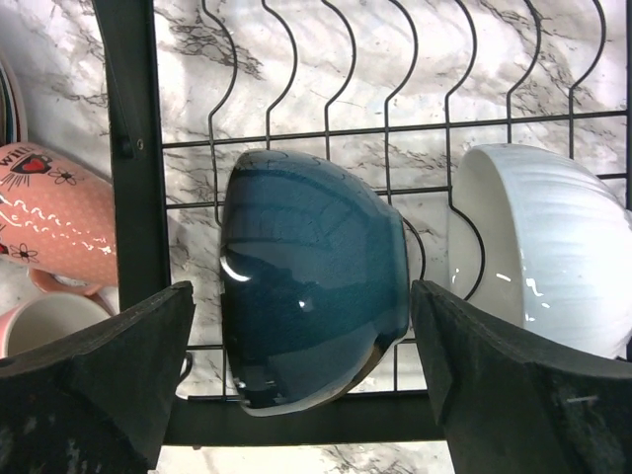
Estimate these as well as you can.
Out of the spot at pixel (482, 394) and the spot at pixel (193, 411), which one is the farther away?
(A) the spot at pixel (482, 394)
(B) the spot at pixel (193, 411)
(B) the spot at pixel (193, 411)
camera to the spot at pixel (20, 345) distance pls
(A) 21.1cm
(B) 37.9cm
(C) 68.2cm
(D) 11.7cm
(A) 21.1cm
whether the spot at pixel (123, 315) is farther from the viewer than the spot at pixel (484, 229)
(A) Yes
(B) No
(B) No
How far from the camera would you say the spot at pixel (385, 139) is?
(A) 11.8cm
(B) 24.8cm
(B) 24.8cm
